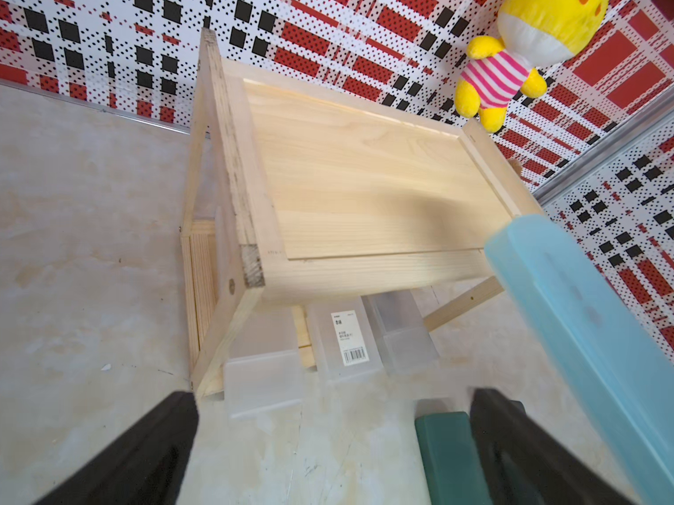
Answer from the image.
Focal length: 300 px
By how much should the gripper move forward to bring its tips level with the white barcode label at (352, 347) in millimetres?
183
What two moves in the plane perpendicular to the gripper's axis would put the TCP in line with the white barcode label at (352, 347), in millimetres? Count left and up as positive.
[-23, -166]
